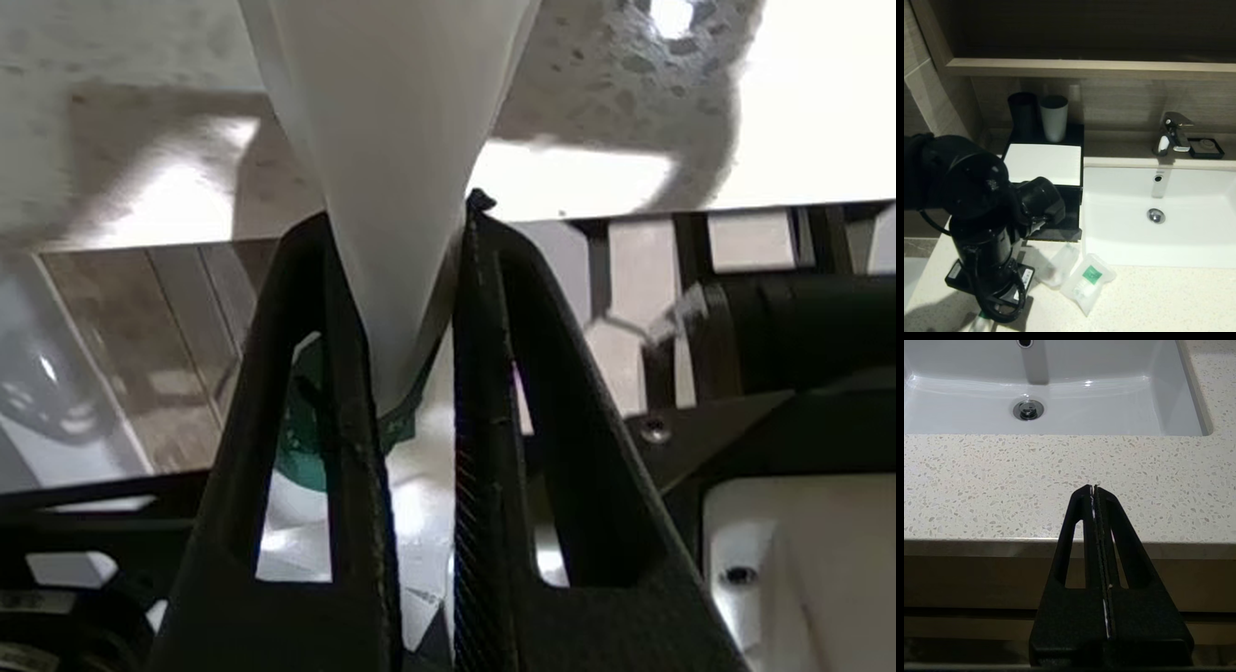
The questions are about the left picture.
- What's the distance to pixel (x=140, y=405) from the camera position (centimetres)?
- about 70.8 cm
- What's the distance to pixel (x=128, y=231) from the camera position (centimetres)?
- about 19.7 cm
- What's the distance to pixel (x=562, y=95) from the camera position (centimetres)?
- about 17.0 cm
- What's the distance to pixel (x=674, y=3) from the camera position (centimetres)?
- about 15.5 cm
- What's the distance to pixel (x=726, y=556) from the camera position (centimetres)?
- about 35.2 cm
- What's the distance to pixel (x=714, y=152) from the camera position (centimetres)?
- about 17.5 cm
